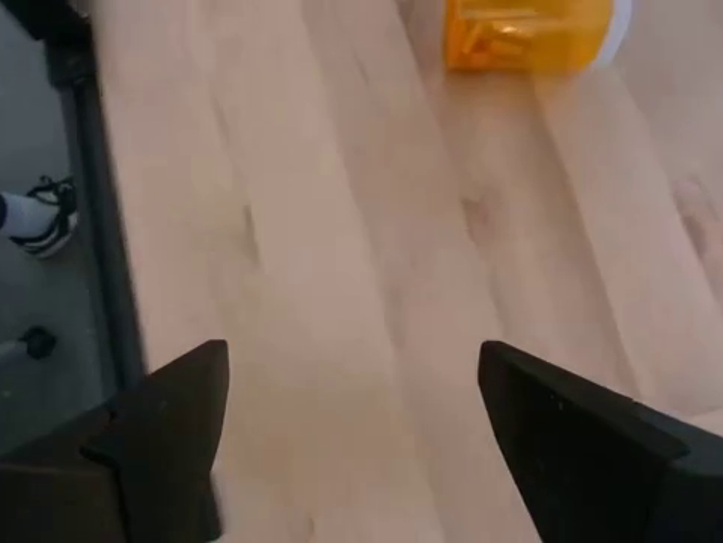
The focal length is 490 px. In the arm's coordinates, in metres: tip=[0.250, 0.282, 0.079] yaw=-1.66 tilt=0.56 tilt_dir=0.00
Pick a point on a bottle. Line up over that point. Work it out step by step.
Bottle: pixel (521, 30)
Going straight down, the gripper lands at: (351, 364)
Error right in the picture ≈ 0.073 m
Error up in the picture ≈ 0.138 m
Picture right, in the arm's axes = (cos(yaw), sin(yaw)) = (cos(-1.66), sin(-1.66)) = (-0.089, -0.996)
Picture up, in the arm's axes = (-sin(yaw), cos(yaw)) = (0.996, -0.089)
Move = error right × picture right + error up × picture up = 0.073 × (-0.089, -0.996) + 0.138 × (0.996, -0.089) = (0.131, -0.085) m
New position = tip + move = (0.250, 0.282) + (0.131, -0.085) = (0.381, 0.197) m
Length of the move = √(0.131² + (-0.085)²) = 0.156 m
Lined up already (within 0.02 m)? 0.156 ≥ 0.02, so no
